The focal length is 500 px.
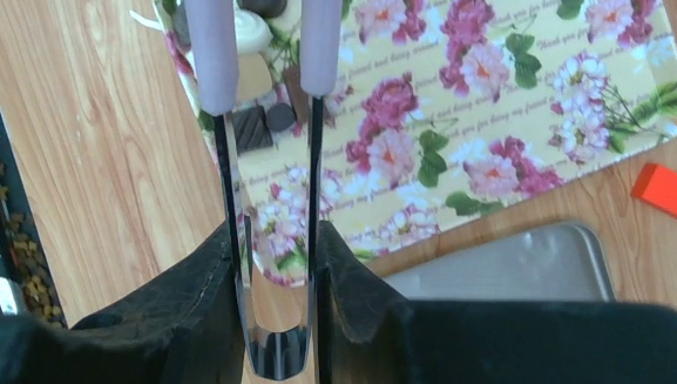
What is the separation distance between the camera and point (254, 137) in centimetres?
30.4

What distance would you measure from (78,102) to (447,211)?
0.25 meters

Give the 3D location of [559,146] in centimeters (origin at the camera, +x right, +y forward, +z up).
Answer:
(14.4, 33.9, 3.0)

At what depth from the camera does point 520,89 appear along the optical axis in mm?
331

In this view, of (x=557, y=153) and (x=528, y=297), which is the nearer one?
(x=557, y=153)

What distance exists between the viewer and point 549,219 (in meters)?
0.35

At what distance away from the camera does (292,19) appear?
0.31 meters

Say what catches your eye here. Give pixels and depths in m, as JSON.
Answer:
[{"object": "small red block", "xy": [676, 193], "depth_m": 0.342}]

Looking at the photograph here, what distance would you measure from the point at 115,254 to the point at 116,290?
0.02 meters

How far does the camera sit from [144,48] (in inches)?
12.06

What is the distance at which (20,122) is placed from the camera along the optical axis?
11.93 inches

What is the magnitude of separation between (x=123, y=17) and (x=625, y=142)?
1.090 ft

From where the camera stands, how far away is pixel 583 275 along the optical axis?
0.35 metres

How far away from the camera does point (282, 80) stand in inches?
12.31

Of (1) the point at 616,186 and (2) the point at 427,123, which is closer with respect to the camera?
(2) the point at 427,123

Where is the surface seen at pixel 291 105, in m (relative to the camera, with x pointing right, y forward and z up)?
(-0.030, 0.314, 0.055)

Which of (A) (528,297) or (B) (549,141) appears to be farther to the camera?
(A) (528,297)

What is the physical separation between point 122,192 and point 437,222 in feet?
0.67
